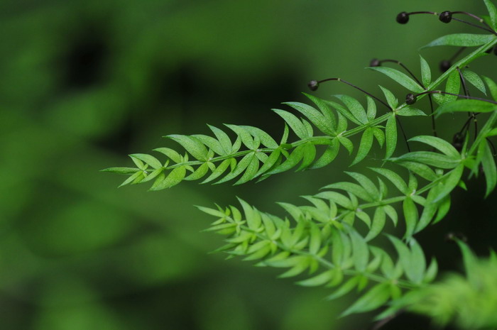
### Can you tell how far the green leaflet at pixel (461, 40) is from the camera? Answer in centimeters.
14.9 cm.

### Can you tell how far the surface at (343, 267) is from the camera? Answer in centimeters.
12.6 cm.

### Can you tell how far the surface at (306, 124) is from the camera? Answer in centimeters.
15.6 cm.

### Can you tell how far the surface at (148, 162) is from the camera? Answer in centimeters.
14.9 cm.

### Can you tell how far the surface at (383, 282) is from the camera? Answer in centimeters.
12.3 cm.

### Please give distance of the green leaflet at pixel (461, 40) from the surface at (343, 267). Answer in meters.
0.055 m.

